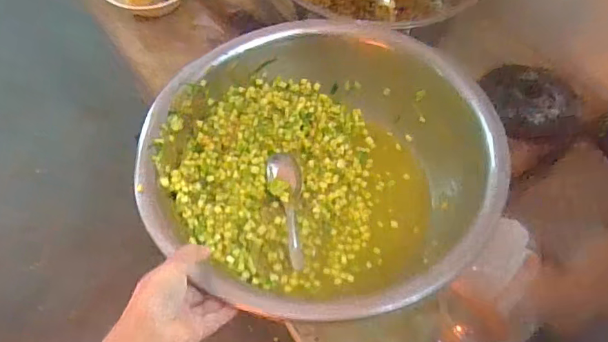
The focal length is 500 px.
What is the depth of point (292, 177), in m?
0.621
